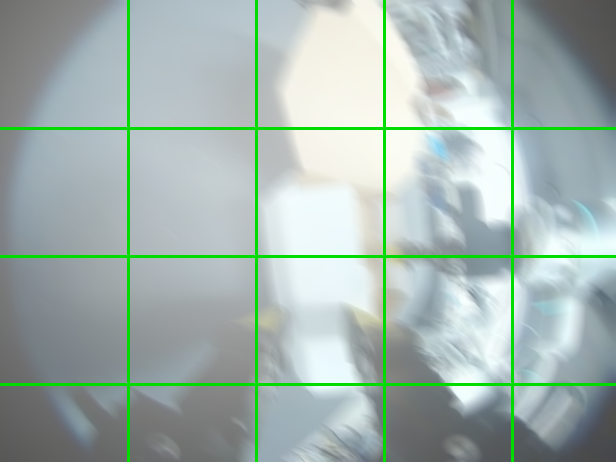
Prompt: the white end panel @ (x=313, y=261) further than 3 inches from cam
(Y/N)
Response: Y

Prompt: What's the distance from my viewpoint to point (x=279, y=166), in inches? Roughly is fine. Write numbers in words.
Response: six inches

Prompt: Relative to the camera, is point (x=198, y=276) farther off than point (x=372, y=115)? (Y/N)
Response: N

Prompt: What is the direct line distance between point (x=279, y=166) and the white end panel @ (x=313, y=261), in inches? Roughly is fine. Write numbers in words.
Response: three inches

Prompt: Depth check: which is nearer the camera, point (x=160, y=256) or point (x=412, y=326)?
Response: point (x=160, y=256)

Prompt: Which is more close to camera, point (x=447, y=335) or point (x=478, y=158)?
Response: point (x=447, y=335)

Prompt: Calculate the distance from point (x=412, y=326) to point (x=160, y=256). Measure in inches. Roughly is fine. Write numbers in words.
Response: fifty-four inches

